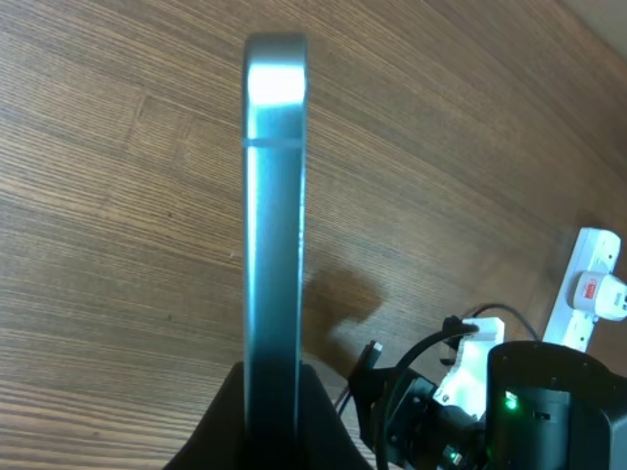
Query: Depth estimate for pixel (476, 131), please.
Result: 18.0 in
Query: Where along the depth axis is pixel (102, 205), counting from the camera?
Result: 11.4 in
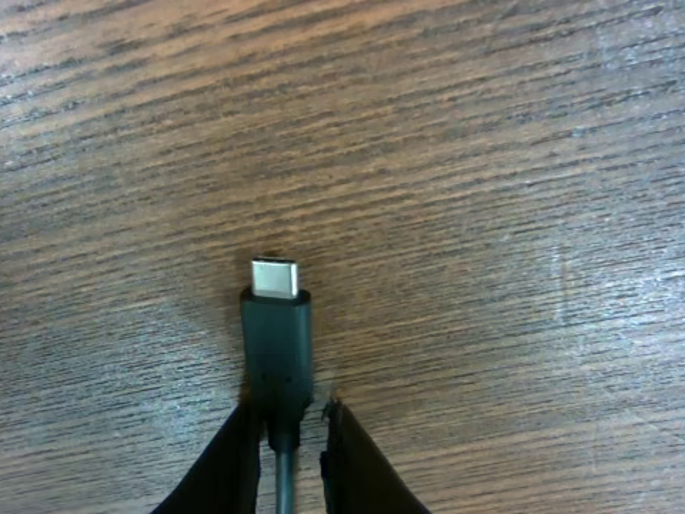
Query: Depth estimate for pixel (273, 440), please.
Result: 3.6 in
Query: Where along the depth axis is pixel (3, 446), counting from the camera?
Result: 3.6 in
